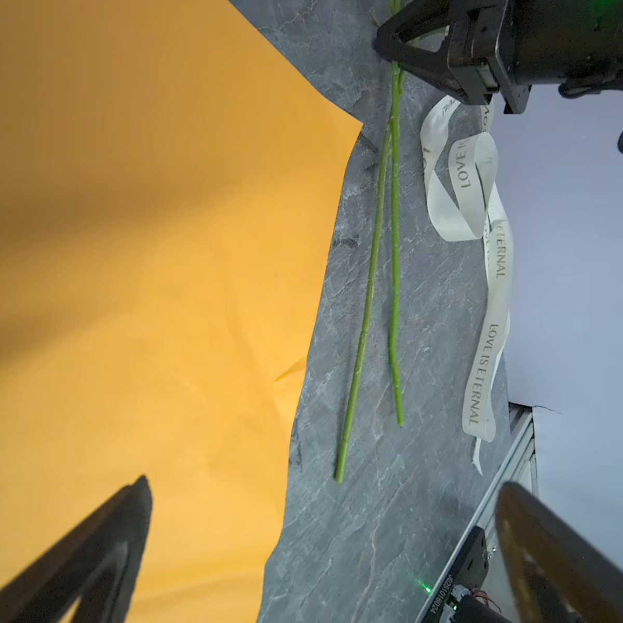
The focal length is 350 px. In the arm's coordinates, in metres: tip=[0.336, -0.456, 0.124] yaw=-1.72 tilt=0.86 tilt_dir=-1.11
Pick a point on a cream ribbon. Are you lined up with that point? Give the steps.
Cream ribbon: pixel (497, 281)
Spot straight below the gripper: (163, 419)
Offset right in the image: about 0.378 m
Offset up in the image: about 0.073 m
Image right, in the arm's axes = (cos(yaw), sin(yaw)) = (cos(-1.72), sin(-1.72)) = (-0.149, -0.989)
Image up, in the arm's axes = (-sin(yaw), cos(yaw)) = (0.989, -0.149)
Move = offset right * image right + offset up * image up = 0.378 * (-0.149, -0.989) + 0.073 * (0.989, -0.149) = (0.016, -0.385) m
Goal = tip + move = (0.336, -0.456) + (0.016, -0.385) = (0.352, -0.841) m
Distance to move = sqrt(0.016^2 + (-0.385)^2) = 0.385 m
Lined up (within 0.02 m)? 0.385 >= 0.02, so no
